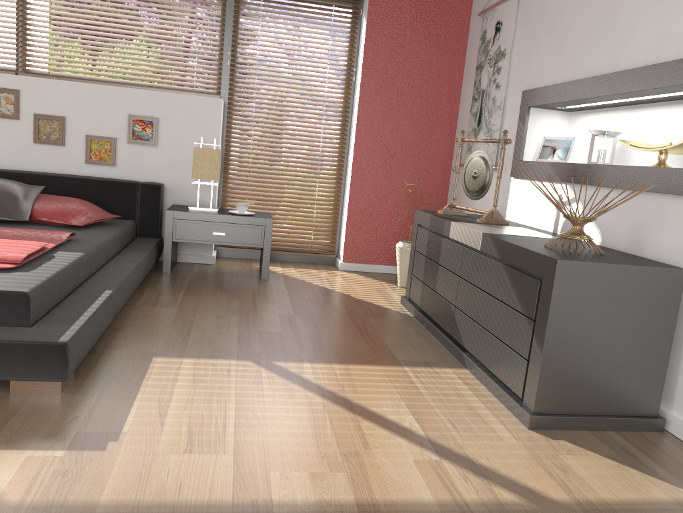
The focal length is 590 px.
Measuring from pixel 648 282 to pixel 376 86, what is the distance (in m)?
2.88

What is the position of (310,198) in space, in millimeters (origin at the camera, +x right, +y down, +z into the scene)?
(-248, -467, 4729)

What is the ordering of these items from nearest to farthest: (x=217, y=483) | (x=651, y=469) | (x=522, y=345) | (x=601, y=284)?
(x=217, y=483)
(x=651, y=469)
(x=601, y=284)
(x=522, y=345)

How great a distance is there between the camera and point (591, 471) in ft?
5.99

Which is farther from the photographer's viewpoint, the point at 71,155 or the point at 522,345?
the point at 71,155

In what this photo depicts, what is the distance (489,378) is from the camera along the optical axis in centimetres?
242

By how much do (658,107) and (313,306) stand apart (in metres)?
2.04

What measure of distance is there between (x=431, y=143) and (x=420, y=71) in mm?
545

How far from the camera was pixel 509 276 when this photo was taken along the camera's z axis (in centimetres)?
235

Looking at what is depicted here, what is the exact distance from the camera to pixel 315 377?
93.3 inches

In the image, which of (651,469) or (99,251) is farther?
(99,251)

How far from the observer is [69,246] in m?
2.91

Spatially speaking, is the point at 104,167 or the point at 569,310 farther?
the point at 104,167

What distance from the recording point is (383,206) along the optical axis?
183 inches

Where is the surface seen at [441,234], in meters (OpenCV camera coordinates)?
(0.54, -0.12, 3.22)

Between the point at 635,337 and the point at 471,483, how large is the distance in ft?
2.87

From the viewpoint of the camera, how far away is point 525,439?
2.00 meters

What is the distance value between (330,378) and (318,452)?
61 centimetres

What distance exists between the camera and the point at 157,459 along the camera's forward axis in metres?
1.64

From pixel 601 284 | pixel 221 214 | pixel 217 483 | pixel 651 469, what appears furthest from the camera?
pixel 221 214

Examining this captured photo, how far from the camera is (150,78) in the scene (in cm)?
439

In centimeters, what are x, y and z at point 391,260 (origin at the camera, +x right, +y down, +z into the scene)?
(40, 3, 474)

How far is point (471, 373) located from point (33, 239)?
2160 mm
